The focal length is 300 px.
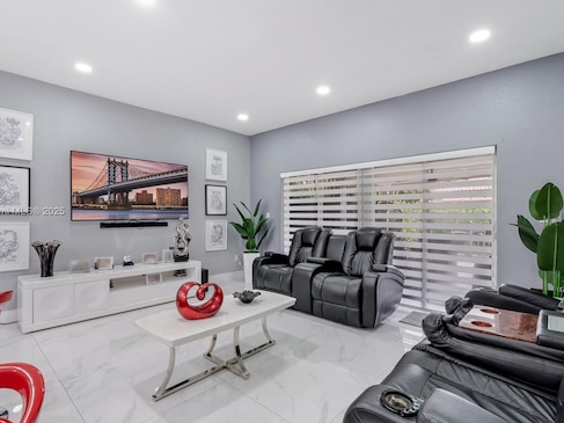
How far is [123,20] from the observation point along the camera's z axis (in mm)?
2612

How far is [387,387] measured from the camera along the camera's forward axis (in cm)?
115

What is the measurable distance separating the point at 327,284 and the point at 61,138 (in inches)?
152

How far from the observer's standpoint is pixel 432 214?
3.90m

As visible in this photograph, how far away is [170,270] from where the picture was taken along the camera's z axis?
4577 millimetres

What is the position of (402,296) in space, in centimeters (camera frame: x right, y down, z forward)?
(164, 114, 407)

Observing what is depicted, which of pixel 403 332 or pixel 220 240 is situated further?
pixel 220 240

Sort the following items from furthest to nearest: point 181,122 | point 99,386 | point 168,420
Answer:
point 181,122
point 99,386
point 168,420

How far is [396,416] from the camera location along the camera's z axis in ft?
3.24

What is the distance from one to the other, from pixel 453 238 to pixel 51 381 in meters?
4.24

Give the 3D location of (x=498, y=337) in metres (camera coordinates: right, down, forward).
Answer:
(1.13, 0.66, 1.56)

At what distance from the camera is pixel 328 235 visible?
14.6 ft

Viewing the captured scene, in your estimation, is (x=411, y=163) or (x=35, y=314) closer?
(x=35, y=314)

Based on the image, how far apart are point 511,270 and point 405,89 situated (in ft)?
8.32

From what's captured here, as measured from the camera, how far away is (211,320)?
2308mm

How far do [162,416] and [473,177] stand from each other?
3.91 meters

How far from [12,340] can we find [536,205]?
5.24 meters

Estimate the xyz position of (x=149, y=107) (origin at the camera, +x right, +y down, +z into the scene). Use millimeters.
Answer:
(-2023, -1603, 4705)

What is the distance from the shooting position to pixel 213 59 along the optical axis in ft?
10.7

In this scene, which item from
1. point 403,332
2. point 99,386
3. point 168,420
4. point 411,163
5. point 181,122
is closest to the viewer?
point 168,420

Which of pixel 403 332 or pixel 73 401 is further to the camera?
pixel 403 332

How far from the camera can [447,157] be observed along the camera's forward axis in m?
3.78

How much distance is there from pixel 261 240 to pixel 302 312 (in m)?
2.23
